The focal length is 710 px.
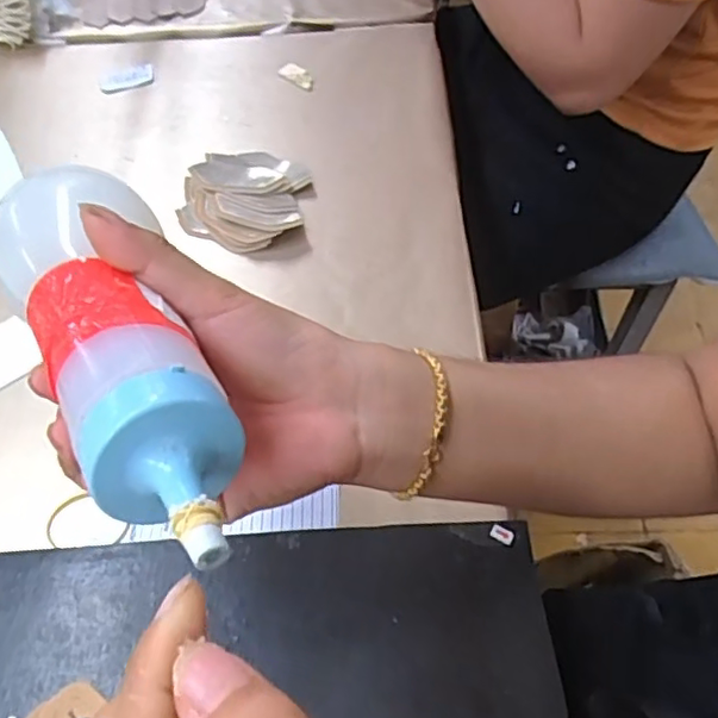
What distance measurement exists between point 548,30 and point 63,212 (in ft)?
1.386

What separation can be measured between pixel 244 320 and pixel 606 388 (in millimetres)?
173

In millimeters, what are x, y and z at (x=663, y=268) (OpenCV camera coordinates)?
(325, -97, 792)

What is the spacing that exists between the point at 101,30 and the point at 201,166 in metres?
0.256

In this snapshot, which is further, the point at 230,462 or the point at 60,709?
the point at 60,709

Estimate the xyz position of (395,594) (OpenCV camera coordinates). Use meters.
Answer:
(0.019, 0.125, 0.378)

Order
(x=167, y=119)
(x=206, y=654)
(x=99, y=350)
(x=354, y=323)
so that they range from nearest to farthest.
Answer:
(x=206, y=654)
(x=99, y=350)
(x=354, y=323)
(x=167, y=119)

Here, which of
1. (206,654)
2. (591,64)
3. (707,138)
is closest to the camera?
(206,654)

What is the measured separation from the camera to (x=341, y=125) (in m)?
0.612

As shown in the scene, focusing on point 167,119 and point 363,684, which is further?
point 167,119

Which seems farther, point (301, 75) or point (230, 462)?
point (301, 75)

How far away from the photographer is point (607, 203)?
0.719 meters

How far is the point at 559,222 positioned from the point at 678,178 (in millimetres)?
119

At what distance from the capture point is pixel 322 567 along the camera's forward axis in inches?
15.35

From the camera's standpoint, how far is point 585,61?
1.807 ft

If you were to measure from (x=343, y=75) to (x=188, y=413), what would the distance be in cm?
55.0

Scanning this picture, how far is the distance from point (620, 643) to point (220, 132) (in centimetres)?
47.8

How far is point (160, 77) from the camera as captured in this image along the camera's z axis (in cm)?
65.1

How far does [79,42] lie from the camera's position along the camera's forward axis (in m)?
0.688

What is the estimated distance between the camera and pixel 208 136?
23.49 inches

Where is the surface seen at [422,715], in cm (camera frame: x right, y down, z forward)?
(2.9, 16.9, 34.0)

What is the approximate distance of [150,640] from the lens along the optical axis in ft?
0.481

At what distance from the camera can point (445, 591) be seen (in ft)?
1.248
